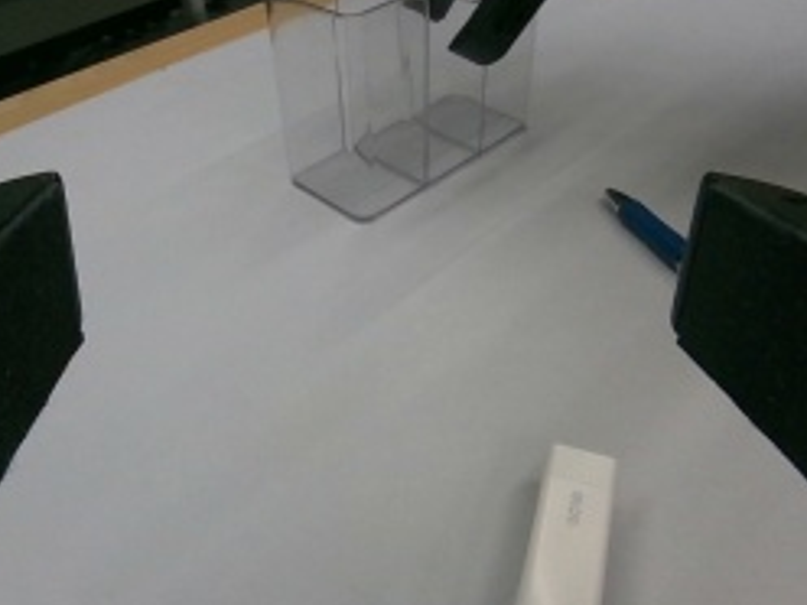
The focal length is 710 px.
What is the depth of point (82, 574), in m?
0.214
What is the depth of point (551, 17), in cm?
50.8
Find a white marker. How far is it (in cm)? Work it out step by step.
Position in the image: (567, 551)
Opposite edges: (530, 534), (606, 553)
Apparent size = sqrt((606 - 530)^2 + (553 - 534)^2) = 78 px
Real size: about 1.9 cm
Distance from the camera = focal length * real size / apparent size = 710 * 1.9 / 78 = 17.3 cm
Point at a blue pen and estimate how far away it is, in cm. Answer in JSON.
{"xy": [639, 219], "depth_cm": 30.4}
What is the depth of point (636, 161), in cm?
35.7
